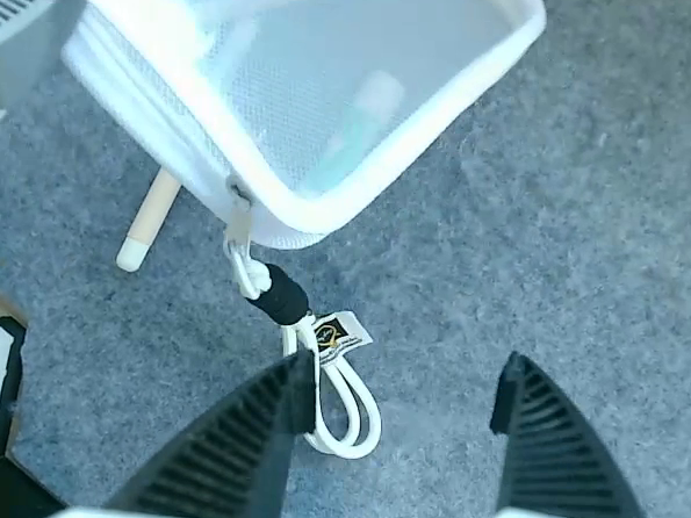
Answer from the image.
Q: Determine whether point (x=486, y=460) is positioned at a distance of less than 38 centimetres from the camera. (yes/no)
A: yes
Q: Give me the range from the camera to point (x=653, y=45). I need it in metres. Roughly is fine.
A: 0.28 metres
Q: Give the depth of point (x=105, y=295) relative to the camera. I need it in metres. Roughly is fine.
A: 0.26 metres
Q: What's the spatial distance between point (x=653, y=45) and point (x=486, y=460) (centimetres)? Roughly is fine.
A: 24 centimetres
